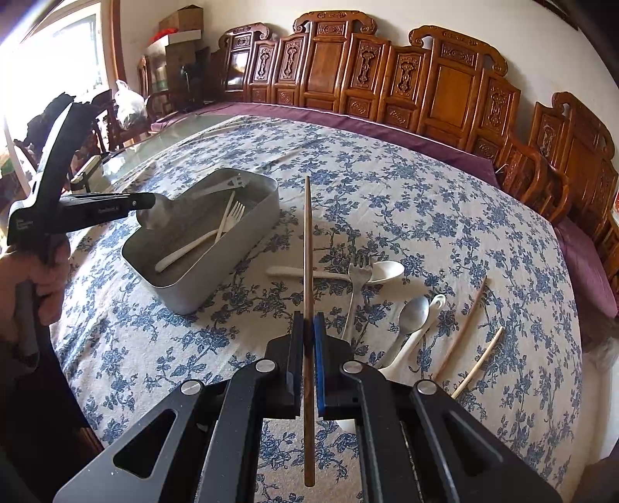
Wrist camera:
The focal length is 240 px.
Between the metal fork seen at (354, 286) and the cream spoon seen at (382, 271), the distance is 4.0 cm.
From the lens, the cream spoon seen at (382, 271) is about 26.0 cm away.
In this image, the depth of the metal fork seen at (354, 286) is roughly 24.9 cm.
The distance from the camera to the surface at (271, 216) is 30.8 cm.
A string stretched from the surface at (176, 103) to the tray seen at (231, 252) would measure 178.3 cm.
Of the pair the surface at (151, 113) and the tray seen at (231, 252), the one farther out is the surface at (151, 113).
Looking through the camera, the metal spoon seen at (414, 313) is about 23.3 cm away.
